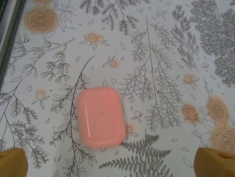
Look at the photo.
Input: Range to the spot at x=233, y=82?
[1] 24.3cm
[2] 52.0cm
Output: 1
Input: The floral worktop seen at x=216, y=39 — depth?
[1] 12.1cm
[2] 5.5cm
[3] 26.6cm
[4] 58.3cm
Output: 3
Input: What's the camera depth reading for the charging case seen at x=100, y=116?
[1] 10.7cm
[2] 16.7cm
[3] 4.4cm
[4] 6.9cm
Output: 2
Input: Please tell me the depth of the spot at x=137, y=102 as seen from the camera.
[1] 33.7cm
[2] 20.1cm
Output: 2
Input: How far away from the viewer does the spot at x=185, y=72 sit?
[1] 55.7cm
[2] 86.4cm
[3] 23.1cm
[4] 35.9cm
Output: 3
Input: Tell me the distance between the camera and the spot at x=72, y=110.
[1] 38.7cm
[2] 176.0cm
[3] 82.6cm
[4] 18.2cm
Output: 4
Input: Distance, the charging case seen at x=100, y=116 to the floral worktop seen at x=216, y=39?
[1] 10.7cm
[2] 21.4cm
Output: 2
